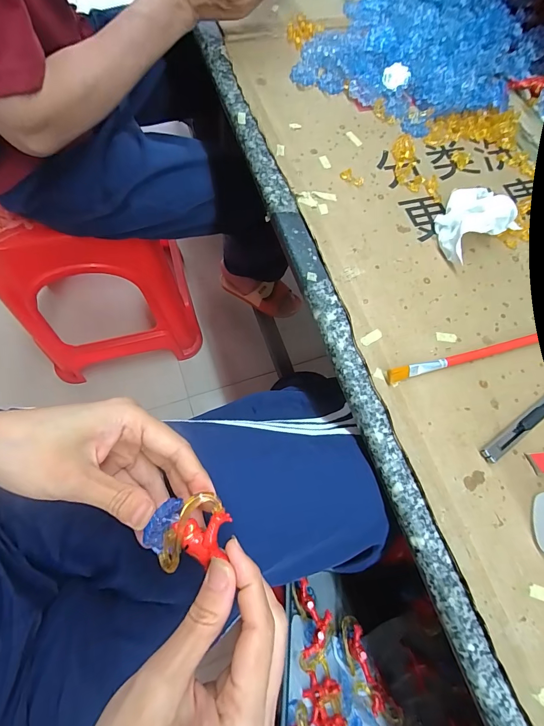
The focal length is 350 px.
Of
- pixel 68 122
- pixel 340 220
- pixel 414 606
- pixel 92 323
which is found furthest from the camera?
pixel 92 323

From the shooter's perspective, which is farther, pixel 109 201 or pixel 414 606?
pixel 109 201

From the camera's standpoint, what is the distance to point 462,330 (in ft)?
0.982

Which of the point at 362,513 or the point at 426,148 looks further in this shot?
the point at 426,148

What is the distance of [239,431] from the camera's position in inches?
12.54

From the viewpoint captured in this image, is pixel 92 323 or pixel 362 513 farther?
pixel 92 323

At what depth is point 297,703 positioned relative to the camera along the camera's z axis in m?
0.387

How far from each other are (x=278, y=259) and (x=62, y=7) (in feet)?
1.647

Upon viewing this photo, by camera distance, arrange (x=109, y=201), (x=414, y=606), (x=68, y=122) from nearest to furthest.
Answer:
(x=68, y=122)
(x=414, y=606)
(x=109, y=201)

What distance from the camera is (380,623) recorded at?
0.432 metres

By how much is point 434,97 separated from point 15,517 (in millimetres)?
575

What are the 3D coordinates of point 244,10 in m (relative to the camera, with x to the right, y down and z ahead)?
(-0.030, -0.383, 0.383)

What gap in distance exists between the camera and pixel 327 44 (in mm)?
402

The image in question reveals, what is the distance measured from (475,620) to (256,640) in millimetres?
159

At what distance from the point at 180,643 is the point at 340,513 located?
142 millimetres

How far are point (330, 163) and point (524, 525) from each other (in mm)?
352

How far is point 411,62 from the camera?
1.274ft

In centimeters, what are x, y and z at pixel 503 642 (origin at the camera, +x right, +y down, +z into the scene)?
(14.6, 17.5, 22.1)

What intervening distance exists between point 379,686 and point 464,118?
25.33 inches

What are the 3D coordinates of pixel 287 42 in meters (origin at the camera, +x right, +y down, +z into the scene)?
(0.018, -0.378, 0.417)

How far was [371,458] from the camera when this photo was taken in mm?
268

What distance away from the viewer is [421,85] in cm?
38.9

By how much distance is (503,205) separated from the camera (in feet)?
1.031
